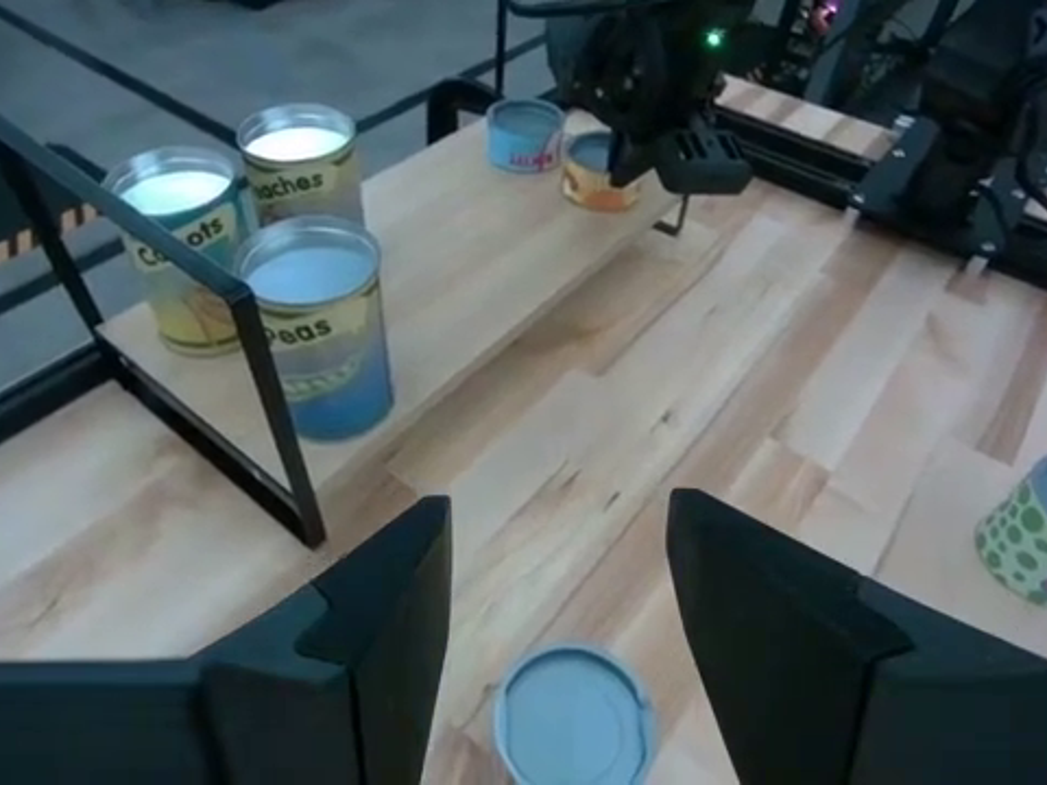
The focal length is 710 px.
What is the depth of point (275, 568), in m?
0.384
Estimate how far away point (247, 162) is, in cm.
40.4
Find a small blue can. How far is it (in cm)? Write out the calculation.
Pixel: (522, 121)
Opposite edges: (489, 137), (561, 137)
Span in the image = 561 - 489 = 72 px
True span: about 5.9 cm
Depth = focal length * true span / span in the image = 710 * 5.9 / 72 = 58.2 cm
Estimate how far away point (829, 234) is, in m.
0.616
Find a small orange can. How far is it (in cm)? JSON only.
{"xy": [590, 192], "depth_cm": 53.9}
